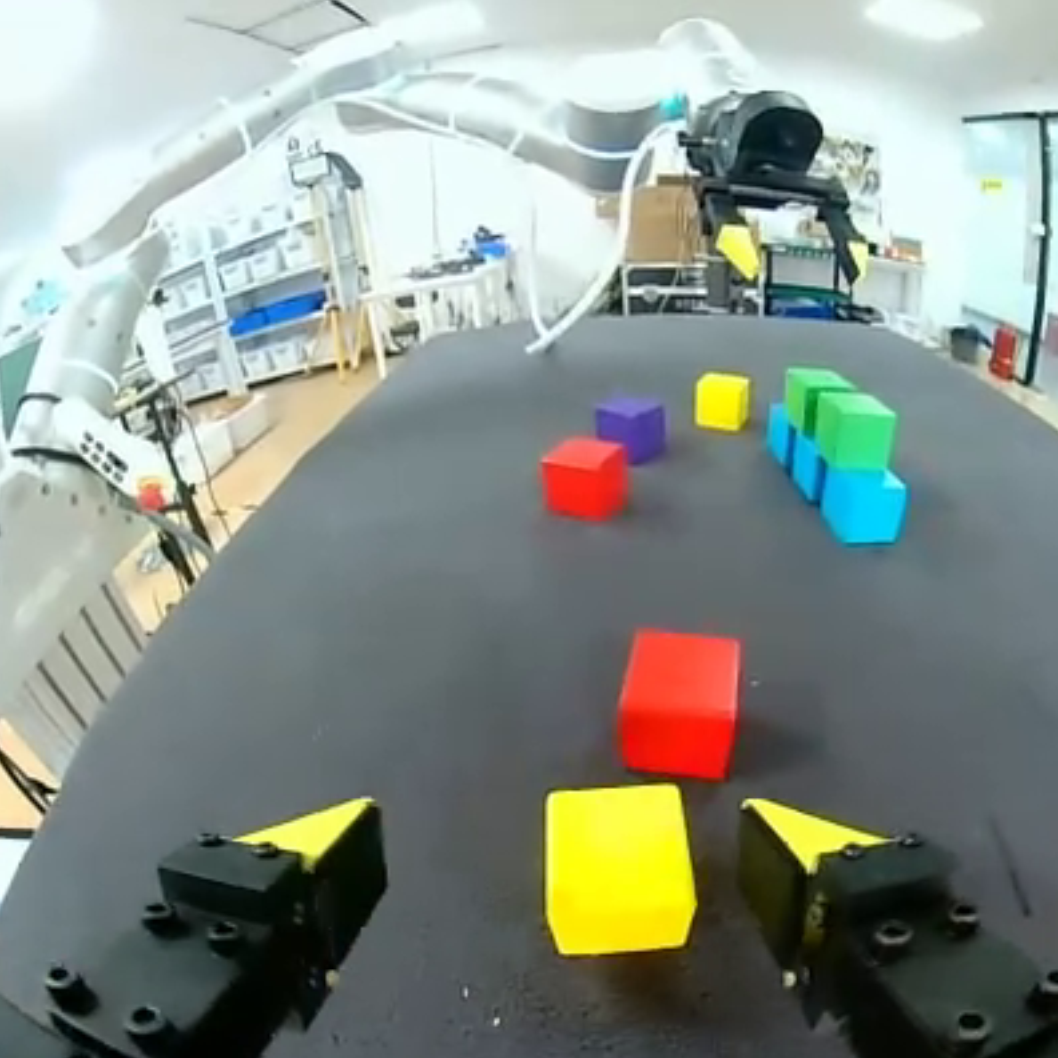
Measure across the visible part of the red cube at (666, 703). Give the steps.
Physical size ≈ 3.0 cm
Edges: (622, 699), (739, 711)
Size in pixels = √((739 - 622)² + (711 - 699)²) = 118 px
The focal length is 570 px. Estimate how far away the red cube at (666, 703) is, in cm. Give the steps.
Distance = focal length · physical size / size in pixels = 570 · 3.0 / 118 = 14.5 cm
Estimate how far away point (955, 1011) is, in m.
0.039
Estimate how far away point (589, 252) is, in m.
3.626
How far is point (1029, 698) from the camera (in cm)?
16.0
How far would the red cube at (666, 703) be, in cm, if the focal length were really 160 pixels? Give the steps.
Distance = focal length · physical size / size in pixels = 160 · 3.0 / 118 = 4.1 cm
